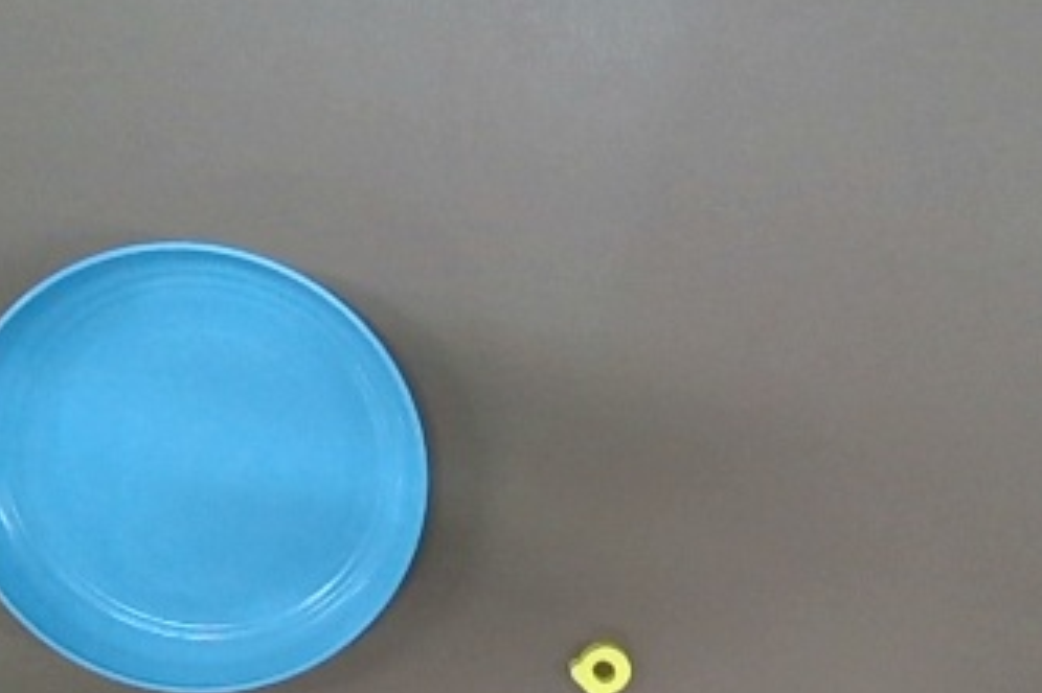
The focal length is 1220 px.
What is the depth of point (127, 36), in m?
0.49
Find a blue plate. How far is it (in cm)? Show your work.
Position in the image: (186, 434)
Edges: (188, 246), (188, 691)
Apparent size = 691 - 246 = 445 px
Physical size ~ 19.4 cm
Depth = focal length * physical size / apparent size = 1220 * 19.4 / 445 = 53.2 cm
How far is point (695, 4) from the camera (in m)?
0.50
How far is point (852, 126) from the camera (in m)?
0.52
